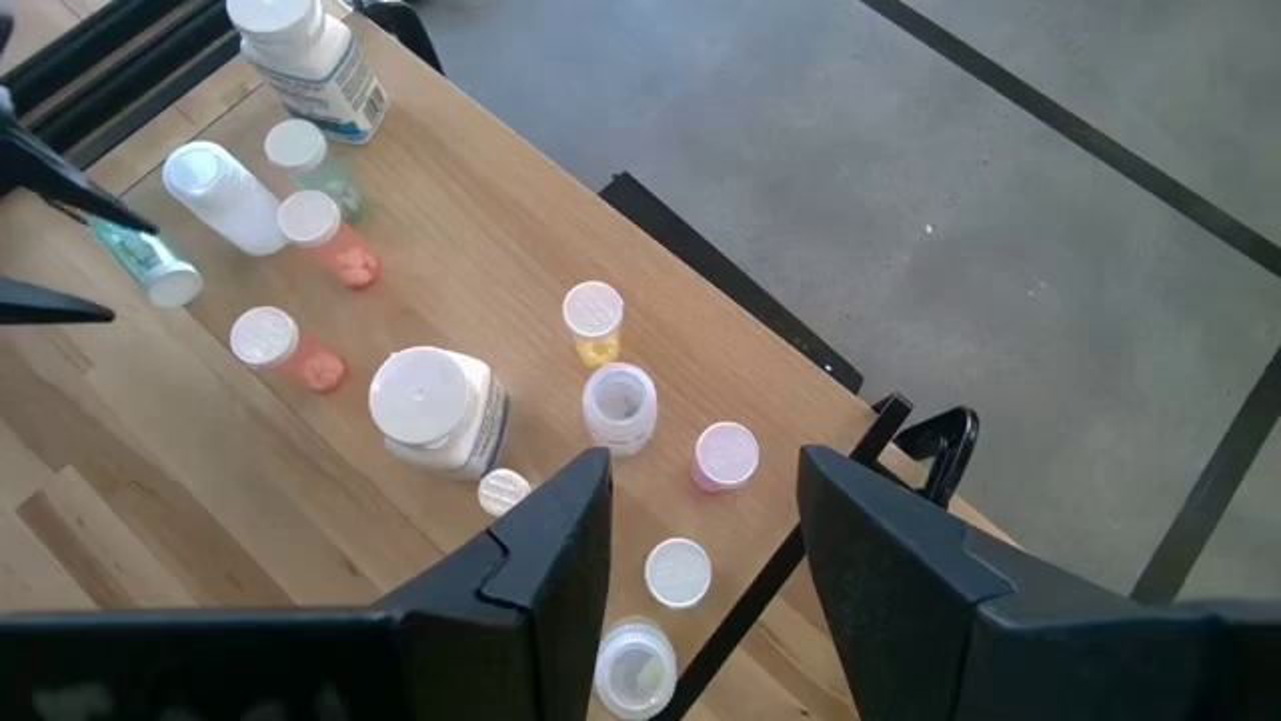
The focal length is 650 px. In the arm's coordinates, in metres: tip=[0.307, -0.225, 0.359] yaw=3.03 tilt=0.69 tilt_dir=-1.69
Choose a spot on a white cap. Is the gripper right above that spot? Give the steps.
White cap: at (677, 563)
Where the gripper would land: (676, 544)
Offset right in the image ~ 0.001 m
Offset up in the image ~ -0.009 m
Image right, in the arm's axes = (cos(yaw), sin(yaw)) = (cos(3.03), sin(3.03)) = (-0.994, 0.111)
Image up, in the arm's axes = (-sin(yaw), cos(yaw)) = (-0.111, -0.994)
Move = offset right * image right + offset up * image up = 0.001 * (-0.994, 0.111) + (-0.009) * (-0.111, -0.994) = (0.000, 0.009) m
New position = tip + move = (0.307, -0.225) + (0.000, 0.009) = (0.307, -0.216) m
Length of the move = sqrt(0.000**2 + 0.009**2) = 0.009 m
Lined up (within 0.02 m)? 0.009 < 0.02, so yes
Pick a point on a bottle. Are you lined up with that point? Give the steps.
Bottle: at (211, 183)
Where the gripper would land: (676, 544)
Offset right in the image ~ -0.218 m
Offset up in the image ~ 0.160 m
Image right, in the arm's axes = (cos(yaw), sin(yaw)) = (cos(3.03), sin(3.03)) = (-0.994, 0.111)
Image up, in the arm's axes = (-sin(yaw), cos(yaw)) = (-0.111, -0.994)
Move = offset right * image right + offset up * image up = -0.218 * (-0.994, 0.111) + 0.160 * (-0.111, -0.994) = (0.199, -0.183) m
New position = tip + move = (0.307, -0.225) + (0.199, -0.183) = (0.506, -0.408) m
Length of the move = sqrt(0.199**2 + (-0.183)**2) = 0.270 m
Lined up (within 0.02 m)? 0.270 >= 0.02, so no
